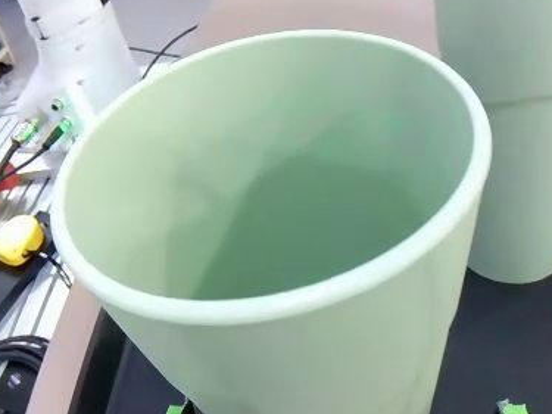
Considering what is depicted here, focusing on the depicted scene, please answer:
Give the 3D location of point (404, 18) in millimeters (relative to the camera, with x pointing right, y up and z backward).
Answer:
(121, 187, -490)

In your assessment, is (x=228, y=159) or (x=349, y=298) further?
(x=228, y=159)

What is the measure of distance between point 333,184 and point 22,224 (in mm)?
496

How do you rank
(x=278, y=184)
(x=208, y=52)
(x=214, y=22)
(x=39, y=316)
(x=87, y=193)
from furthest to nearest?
(x=214, y=22) → (x=39, y=316) → (x=278, y=184) → (x=208, y=52) → (x=87, y=193)

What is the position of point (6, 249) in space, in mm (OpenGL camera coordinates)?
(-295, -40, -530)

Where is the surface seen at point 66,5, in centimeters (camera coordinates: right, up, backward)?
(-25.0, 24.1, -57.1)

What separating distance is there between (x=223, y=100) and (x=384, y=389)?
0.273 ft

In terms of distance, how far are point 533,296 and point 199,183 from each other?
182 millimetres

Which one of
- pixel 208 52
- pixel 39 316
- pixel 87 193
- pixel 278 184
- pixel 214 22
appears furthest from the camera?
pixel 214 22

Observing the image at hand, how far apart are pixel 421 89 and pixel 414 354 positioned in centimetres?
5.9

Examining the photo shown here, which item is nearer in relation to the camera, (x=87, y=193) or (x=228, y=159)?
(x=87, y=193)

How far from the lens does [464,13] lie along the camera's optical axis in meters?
0.16

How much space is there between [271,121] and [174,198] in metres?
0.03

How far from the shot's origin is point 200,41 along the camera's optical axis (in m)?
0.52

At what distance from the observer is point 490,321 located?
0.23 metres

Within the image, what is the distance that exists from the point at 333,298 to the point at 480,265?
20.1 cm

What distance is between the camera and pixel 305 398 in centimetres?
9.1

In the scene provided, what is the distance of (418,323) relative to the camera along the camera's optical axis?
8.9 centimetres

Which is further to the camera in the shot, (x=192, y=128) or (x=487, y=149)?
(x=192, y=128)

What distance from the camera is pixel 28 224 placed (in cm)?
54.7

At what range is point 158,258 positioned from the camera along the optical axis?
13.8 cm

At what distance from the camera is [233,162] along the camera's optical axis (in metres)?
0.15

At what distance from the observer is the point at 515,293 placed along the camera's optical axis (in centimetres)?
24.3
